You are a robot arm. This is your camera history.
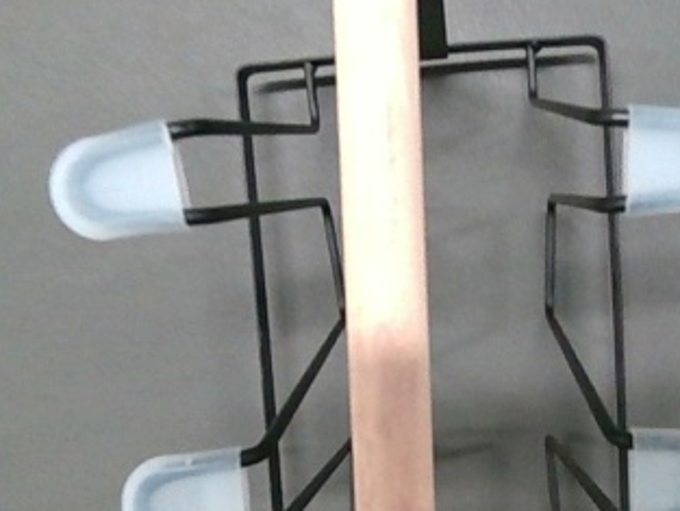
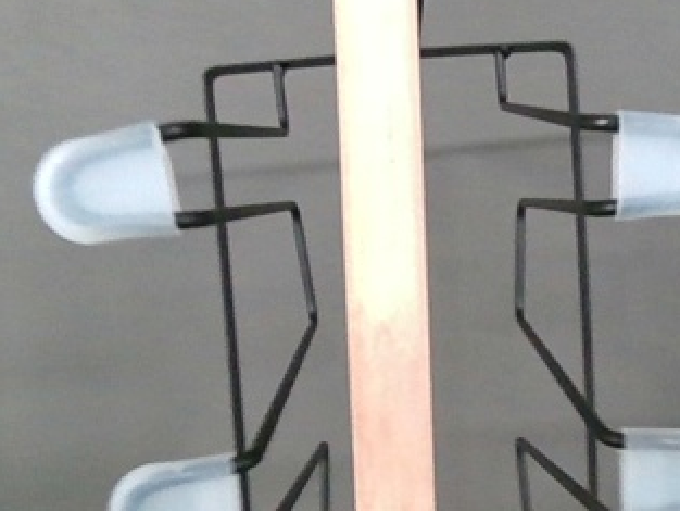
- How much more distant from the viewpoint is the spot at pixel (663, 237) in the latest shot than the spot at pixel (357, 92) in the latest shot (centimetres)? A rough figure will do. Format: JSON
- {"value_cm": 29}
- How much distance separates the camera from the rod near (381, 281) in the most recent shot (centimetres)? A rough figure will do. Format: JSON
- {"value_cm": 13}
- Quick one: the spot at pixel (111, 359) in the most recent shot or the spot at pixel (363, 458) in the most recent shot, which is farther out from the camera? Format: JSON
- {"value": "spot at pixel (111, 359) in the most recent shot"}
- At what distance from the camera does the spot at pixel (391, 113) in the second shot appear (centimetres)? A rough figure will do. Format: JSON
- {"value_cm": 13}
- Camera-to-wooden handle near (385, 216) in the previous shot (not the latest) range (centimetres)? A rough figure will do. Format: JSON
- {"value_cm": 14}
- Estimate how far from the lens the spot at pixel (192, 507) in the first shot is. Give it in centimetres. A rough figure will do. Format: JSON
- {"value_cm": 16}
